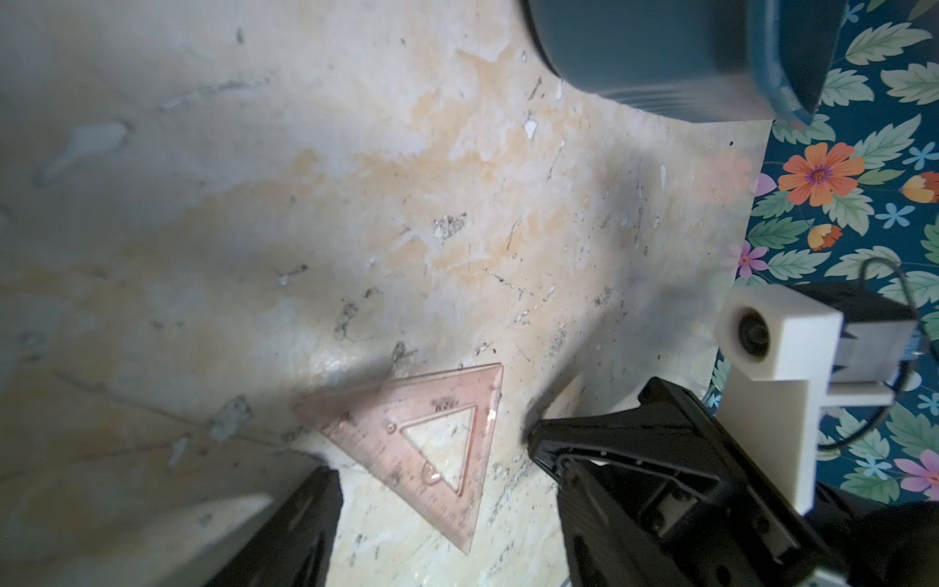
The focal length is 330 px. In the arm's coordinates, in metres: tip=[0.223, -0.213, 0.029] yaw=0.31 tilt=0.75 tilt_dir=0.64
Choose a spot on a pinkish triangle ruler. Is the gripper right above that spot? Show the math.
Pinkish triangle ruler: pixel (355, 432)
Going straight down, the gripper lands at: (411, 439)
Error right in the picture ≈ -0.019 m
Error up in the picture ≈ 0.011 m
Picture right, in the arm's axes = (cos(yaw), sin(yaw)) = (cos(0.31), sin(0.31)) = (0.952, 0.305)
Picture up, in the arm's axes = (-sin(yaw), cos(yaw)) = (-0.305, 0.952)
Move = error right × picture right + error up × picture up = -0.019 × (0.952, 0.305) + 0.011 × (-0.305, 0.952) = (-0.021, 0.005) m
Goal = tip + move = (0.223, -0.213) + (-0.021, 0.005) = (0.202, -0.208) m
Distance to move = √((-0.021)² + 0.005²) = 0.022 m
Lined up (within 0.02 m)? 0.022 ≥ 0.02, so no
